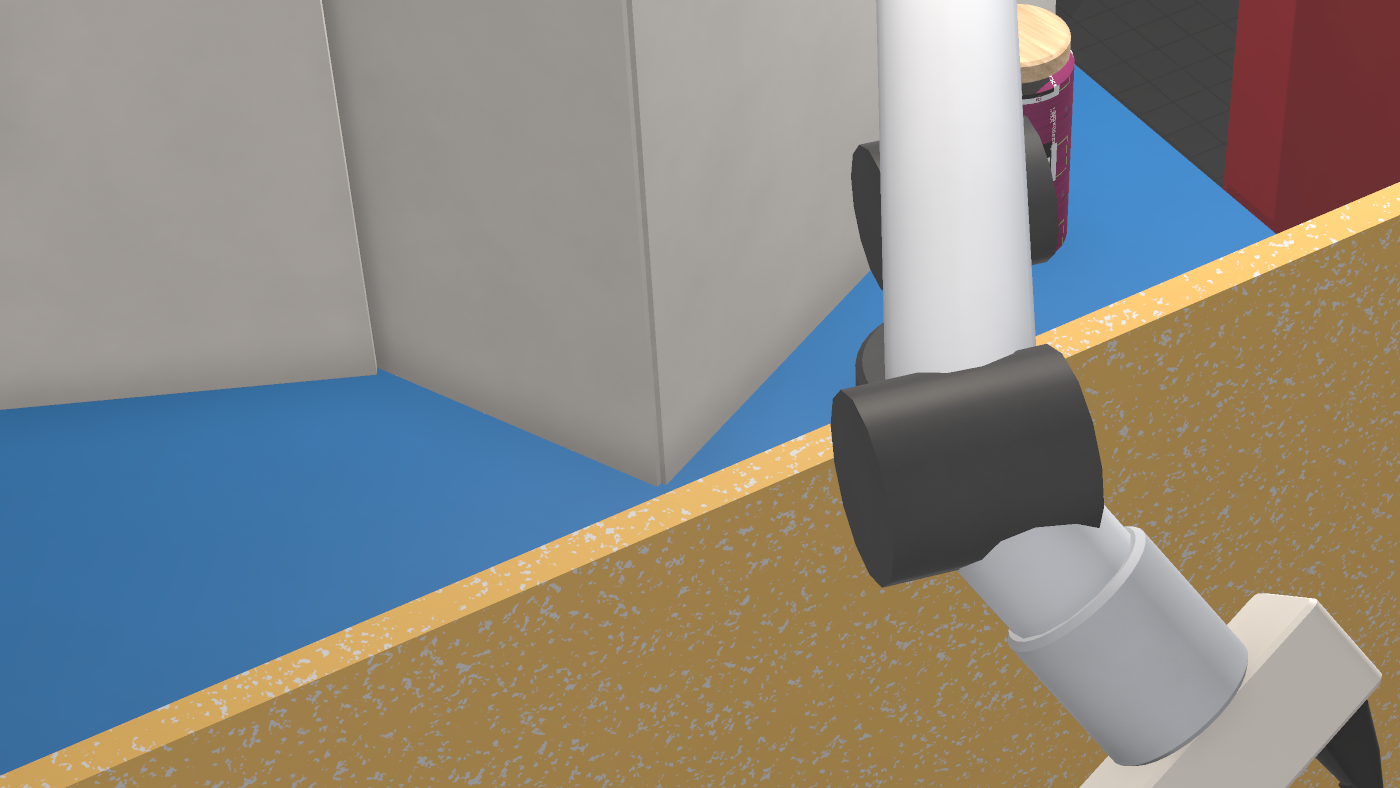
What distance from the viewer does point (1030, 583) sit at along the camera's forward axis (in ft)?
4.137

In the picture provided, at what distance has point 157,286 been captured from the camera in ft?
5.771

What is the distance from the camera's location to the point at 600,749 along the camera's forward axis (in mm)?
1382

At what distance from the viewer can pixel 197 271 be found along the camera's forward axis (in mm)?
1754

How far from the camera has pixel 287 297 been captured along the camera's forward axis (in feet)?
5.817

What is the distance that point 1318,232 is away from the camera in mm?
1451

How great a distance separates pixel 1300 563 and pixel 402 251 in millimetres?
533

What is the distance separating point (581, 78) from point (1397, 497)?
1.566 feet

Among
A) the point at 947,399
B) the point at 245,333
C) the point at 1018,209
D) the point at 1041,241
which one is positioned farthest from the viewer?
the point at 245,333

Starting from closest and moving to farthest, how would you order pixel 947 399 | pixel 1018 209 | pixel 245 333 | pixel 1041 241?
pixel 947 399
pixel 1018 209
pixel 1041 241
pixel 245 333

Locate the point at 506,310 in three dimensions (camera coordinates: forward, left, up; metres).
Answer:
(1.721, 0.109, 0.047)

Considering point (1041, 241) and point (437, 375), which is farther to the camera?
point (437, 375)

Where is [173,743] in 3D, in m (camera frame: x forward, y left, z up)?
(1.240, 0.213, -0.142)

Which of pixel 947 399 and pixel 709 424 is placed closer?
pixel 947 399

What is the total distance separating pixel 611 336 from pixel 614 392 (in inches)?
1.64

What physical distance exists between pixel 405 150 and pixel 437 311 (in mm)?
113

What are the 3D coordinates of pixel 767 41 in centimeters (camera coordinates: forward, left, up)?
(165.7, -3.7, 19.1)

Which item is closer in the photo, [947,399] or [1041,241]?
[947,399]

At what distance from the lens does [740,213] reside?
170.1 cm

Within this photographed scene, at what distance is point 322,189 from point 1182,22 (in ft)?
6.318

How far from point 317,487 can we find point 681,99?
331mm

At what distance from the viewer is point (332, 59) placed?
5.504 ft

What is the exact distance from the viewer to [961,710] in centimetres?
150.8
